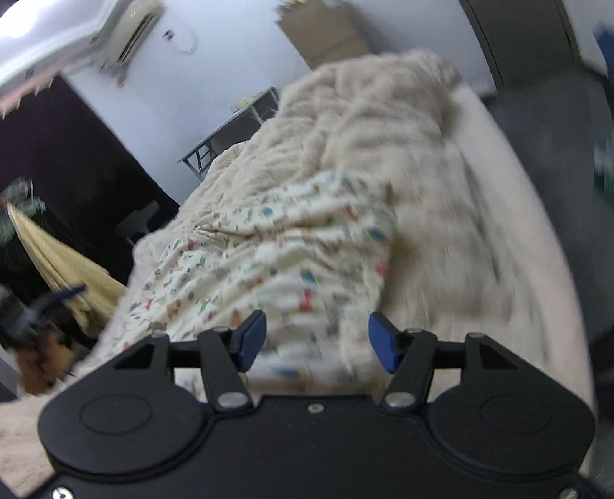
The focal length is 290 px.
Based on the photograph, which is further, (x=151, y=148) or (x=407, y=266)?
(x=151, y=148)

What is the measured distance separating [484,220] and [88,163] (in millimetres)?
2465

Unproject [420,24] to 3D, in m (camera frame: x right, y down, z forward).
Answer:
(0.676, -1.488, 1.348)

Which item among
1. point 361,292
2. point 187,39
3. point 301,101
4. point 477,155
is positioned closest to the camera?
point 361,292

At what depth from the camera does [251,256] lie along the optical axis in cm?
31.5

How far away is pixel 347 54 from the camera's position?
136.3 centimetres

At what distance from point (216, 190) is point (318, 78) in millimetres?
609

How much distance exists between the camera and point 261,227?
346mm

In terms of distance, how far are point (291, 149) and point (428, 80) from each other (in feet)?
1.30

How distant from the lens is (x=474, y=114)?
59.6 cm

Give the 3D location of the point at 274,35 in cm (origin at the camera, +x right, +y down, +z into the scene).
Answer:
(-32.2, -160.2, 166.6)

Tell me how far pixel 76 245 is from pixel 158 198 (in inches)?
38.54

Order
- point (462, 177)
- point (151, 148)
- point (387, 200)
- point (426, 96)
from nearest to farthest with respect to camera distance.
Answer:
point (387, 200) → point (462, 177) → point (426, 96) → point (151, 148)

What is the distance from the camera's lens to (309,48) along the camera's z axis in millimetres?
1376

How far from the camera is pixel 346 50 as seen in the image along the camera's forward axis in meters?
1.34

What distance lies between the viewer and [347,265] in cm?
26.5

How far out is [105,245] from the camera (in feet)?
5.10

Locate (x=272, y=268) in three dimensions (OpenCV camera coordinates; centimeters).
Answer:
(-4.5, 1.8, 27.9)

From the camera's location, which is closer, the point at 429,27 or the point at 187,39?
the point at 429,27

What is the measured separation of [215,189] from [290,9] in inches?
48.32

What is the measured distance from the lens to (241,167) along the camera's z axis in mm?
1149

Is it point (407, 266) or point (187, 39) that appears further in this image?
point (187, 39)

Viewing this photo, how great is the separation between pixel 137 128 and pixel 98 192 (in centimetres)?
100.5
